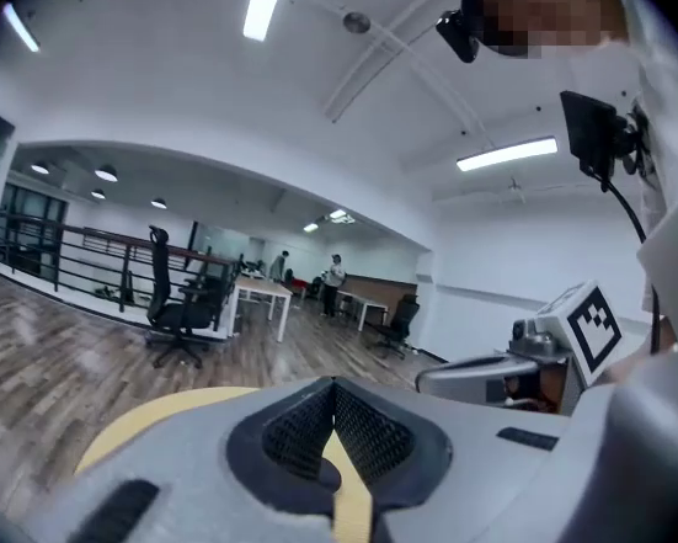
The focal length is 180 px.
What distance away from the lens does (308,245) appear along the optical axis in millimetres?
6163

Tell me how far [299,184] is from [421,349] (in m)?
3.699

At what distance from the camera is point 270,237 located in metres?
6.074

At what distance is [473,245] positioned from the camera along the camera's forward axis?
3.028m

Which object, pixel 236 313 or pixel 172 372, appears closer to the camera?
pixel 172 372

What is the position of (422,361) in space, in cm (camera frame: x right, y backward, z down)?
(153.4, -299.9, 160.9)

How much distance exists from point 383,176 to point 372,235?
282.8 centimetres

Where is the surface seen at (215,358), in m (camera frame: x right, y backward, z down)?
(-1.248, -1.546, 0.874)

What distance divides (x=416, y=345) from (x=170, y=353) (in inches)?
155.61

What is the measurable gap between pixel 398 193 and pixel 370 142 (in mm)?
991

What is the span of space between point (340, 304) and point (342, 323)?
66.2 centimetres

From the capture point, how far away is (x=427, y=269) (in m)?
3.554

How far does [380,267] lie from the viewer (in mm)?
5097

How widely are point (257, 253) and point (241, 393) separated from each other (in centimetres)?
605.5

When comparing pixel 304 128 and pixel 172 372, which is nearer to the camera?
pixel 172 372

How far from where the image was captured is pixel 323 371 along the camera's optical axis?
196.9 cm

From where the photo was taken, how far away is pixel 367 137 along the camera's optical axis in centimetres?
274.4

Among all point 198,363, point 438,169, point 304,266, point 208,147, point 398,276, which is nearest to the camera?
point 198,363

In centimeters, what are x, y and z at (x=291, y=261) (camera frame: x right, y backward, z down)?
(-154.1, -586.4, -32.8)

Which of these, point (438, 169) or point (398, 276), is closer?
point (438, 169)

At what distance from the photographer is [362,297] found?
17.817 ft

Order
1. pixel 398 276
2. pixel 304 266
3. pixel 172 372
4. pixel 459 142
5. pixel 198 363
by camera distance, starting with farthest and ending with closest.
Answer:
pixel 304 266 → pixel 398 276 → pixel 459 142 → pixel 198 363 → pixel 172 372

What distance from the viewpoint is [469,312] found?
9.538 feet
